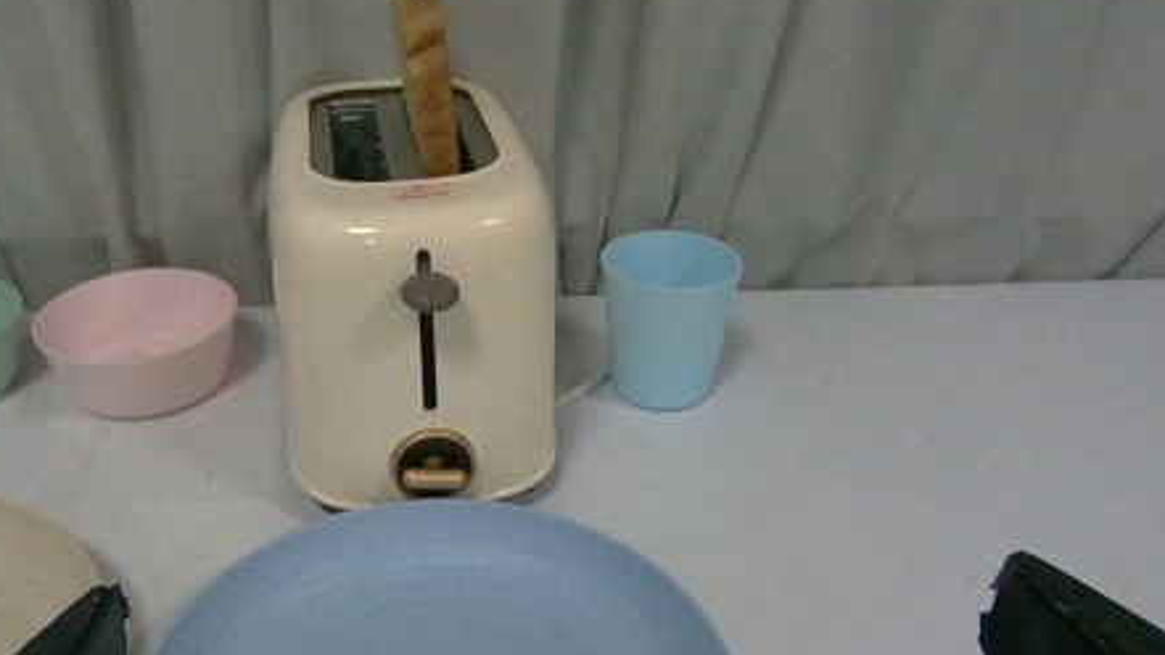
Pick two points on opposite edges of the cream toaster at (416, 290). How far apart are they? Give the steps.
Physical size: about 12.6 cm
Endpoints: (276, 301), (556, 281)
Size in the image = sqrt((556 - 276)^2 + (301 - 281)^2) = 281 px
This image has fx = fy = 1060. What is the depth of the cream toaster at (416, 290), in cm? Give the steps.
Distance from the camera = focal length * physical size / size in the image = 1060 * 12.6 / 281 = 47.5 cm
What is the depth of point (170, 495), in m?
0.542
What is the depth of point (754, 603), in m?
0.465
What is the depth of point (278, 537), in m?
0.465
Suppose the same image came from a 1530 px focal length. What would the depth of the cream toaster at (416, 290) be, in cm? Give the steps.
Distance from the camera = focal length * physical size / size in the image = 1530 * 12.6 / 281 = 68.6 cm
